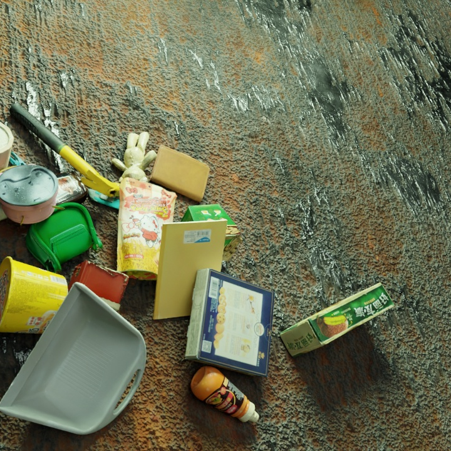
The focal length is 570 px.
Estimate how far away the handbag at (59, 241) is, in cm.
113.7
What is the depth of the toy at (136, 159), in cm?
129.8
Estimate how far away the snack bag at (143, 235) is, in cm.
119.3
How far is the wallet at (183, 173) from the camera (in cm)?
134.0
